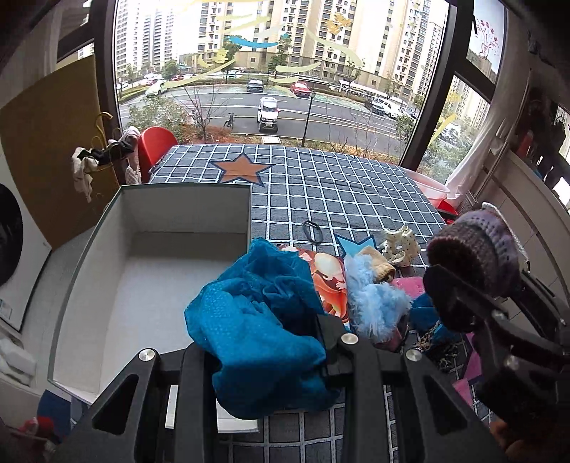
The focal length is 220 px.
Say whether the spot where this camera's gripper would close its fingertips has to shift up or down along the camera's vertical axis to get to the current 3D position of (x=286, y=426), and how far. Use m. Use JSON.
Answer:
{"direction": "down", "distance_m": 0.165}

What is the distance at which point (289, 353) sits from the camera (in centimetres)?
6.4

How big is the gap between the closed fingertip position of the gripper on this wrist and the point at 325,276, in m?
0.123

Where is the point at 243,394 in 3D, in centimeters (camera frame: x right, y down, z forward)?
(-1.2, 5.1, 6.1)

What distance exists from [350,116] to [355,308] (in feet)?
3.454

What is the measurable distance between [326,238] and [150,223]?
29.8 centimetres

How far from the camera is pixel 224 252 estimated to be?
0.324 m

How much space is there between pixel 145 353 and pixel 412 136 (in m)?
1.380

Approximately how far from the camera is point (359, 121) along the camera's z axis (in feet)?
3.157

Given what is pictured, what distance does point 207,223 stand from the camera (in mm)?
322

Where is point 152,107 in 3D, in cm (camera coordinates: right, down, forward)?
(-64.8, -68.9, 81.2)

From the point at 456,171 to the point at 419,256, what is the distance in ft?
3.880

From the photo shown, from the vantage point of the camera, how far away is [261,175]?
0.481 m

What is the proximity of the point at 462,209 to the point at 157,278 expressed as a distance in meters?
1.559

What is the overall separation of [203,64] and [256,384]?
110.4 centimetres

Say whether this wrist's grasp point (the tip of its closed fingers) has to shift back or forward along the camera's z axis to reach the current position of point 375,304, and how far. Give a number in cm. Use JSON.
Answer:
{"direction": "forward", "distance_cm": 8.5}

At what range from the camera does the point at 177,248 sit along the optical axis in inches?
12.35

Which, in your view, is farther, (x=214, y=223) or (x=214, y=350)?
(x=214, y=223)

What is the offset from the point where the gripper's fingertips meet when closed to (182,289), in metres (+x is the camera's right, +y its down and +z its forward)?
(-0.134, 0.027, 0.145)

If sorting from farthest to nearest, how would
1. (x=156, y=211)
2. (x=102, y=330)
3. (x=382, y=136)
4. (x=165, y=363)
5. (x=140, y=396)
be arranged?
(x=382, y=136), (x=156, y=211), (x=102, y=330), (x=165, y=363), (x=140, y=396)

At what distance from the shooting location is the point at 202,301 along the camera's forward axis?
78 millimetres

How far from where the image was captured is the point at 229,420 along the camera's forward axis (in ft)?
0.570

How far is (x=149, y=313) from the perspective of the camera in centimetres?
24.1

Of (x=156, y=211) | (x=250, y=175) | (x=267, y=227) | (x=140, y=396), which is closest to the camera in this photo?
(x=140, y=396)

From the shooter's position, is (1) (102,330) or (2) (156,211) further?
(2) (156,211)

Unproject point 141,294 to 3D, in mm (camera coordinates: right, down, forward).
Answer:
(-195, 71, 257)
